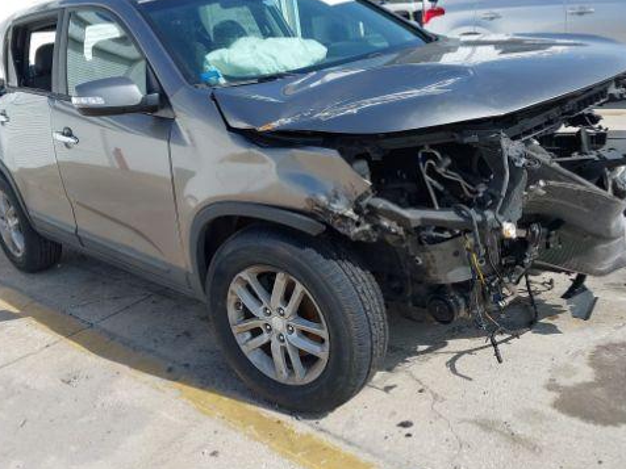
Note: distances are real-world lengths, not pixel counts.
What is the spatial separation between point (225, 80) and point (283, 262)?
983 mm

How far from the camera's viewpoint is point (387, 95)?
2.85m

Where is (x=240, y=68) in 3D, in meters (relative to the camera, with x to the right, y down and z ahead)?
(-0.35, -0.79, 3.51)

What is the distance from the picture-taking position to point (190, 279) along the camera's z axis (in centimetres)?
359

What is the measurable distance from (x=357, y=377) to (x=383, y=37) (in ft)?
6.67

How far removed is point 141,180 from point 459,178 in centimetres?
157

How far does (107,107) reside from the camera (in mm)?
3286

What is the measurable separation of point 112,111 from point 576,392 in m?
2.36

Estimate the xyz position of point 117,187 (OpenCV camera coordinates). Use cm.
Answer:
(-101, -24, 380)

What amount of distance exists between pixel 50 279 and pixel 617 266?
380 centimetres

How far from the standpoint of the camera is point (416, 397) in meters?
3.29

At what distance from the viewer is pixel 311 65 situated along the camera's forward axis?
144 inches

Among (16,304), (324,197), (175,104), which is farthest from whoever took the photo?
(16,304)

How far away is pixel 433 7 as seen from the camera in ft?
31.8

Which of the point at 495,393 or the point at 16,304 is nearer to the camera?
the point at 495,393

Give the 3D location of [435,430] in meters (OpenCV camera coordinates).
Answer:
(0.50, 0.79, 3.07)

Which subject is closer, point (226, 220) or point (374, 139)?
point (374, 139)

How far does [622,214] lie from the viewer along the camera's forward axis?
3.47 metres

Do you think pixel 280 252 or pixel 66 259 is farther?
pixel 66 259

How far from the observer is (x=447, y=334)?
3780mm

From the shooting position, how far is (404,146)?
2855 mm

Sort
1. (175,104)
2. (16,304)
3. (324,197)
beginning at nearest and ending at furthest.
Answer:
(324,197)
(175,104)
(16,304)

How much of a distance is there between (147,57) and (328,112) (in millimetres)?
1146
